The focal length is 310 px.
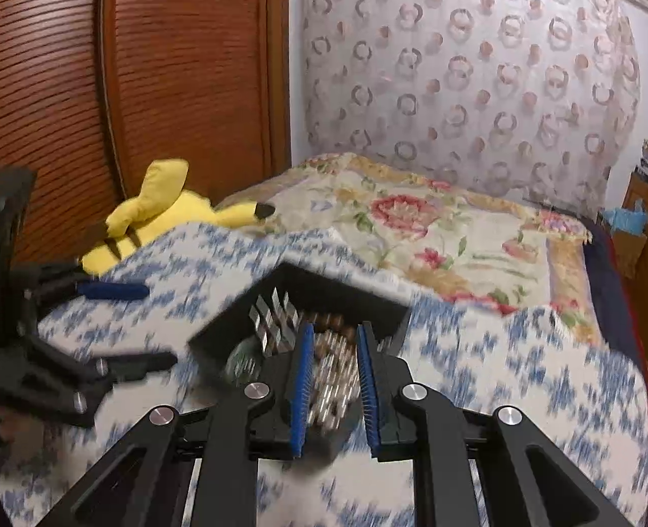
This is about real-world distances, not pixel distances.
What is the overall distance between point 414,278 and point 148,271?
0.621m

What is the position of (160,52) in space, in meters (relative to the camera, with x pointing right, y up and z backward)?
(-0.515, 0.647, -0.703)

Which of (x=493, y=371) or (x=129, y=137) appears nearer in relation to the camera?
(x=493, y=371)

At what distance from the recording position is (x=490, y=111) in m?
1.553

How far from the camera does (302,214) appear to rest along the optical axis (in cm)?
103.3

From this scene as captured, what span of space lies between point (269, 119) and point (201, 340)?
1271mm

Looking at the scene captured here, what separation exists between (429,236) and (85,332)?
3.095ft

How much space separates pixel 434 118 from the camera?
1.756m

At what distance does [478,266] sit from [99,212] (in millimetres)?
1150

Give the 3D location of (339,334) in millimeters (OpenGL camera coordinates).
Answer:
(13, -61, -262)

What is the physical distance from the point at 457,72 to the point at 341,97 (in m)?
0.823

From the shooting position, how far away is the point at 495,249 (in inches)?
35.72

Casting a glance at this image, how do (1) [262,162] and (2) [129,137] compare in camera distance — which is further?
(1) [262,162]

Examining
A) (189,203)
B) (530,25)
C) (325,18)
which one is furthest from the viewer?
(325,18)

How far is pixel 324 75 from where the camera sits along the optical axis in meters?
1.935

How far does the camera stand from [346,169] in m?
1.338

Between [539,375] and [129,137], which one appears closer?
[539,375]

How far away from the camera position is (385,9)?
1.481 meters

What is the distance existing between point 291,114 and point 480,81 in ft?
4.501

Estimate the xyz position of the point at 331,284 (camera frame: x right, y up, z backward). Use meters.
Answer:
(0.007, -0.019, -0.272)

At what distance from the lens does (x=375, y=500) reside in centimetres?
16.4

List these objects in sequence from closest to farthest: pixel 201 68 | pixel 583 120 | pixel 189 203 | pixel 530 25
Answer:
pixel 189 203
pixel 201 68
pixel 530 25
pixel 583 120

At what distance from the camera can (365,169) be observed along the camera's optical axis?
136.7cm
